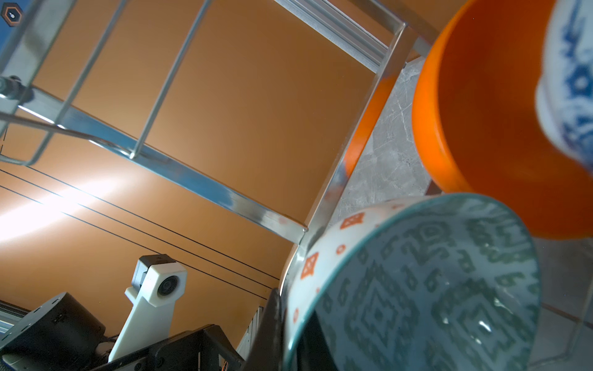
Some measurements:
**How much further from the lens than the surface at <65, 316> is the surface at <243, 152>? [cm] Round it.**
34cm.

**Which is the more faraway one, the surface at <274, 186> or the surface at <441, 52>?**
The surface at <274, 186>.

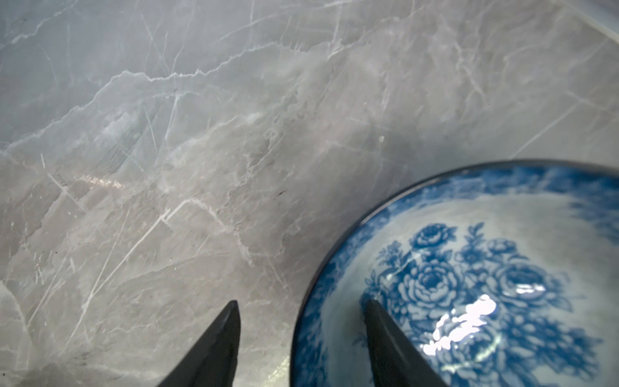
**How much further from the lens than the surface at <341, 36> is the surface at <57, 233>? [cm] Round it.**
4cm.

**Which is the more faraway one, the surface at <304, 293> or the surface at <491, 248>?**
The surface at <304, 293>.

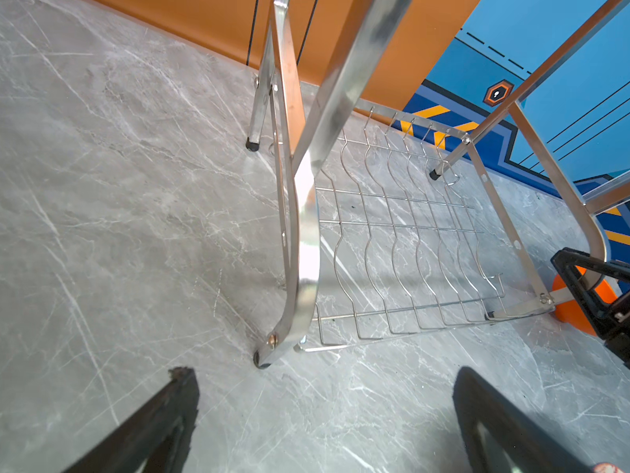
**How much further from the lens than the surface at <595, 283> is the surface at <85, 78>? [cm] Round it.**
4cm.

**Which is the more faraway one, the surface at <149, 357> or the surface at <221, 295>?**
The surface at <221, 295>.

